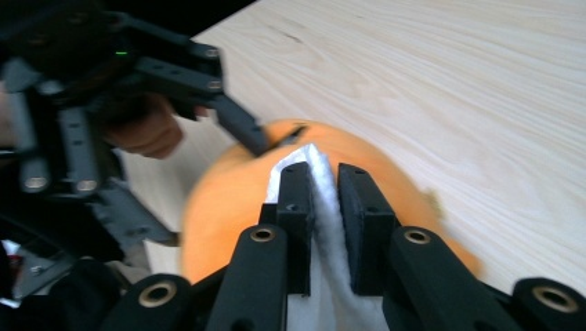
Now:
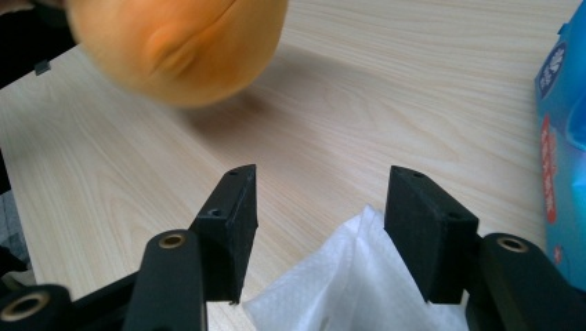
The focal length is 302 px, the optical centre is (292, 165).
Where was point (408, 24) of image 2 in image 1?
out of view
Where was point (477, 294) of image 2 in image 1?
on the gripper
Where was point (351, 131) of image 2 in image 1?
[525, 221]
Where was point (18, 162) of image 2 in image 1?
[138, 168]
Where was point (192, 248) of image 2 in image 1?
on the gripper
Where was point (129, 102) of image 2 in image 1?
hidden
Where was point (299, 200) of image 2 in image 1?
hidden
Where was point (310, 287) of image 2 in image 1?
out of view
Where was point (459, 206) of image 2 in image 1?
on the gripper
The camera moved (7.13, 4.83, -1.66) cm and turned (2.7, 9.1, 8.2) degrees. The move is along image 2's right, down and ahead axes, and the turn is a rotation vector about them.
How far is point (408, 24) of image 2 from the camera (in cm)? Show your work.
Same point in image 1: out of view, so can't triangulate
Depth ~ 28.1 cm
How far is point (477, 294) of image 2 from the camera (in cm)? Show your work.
Same point in image 1: it moves with the camera, so can't triangulate
Depth ~ 6.7 cm
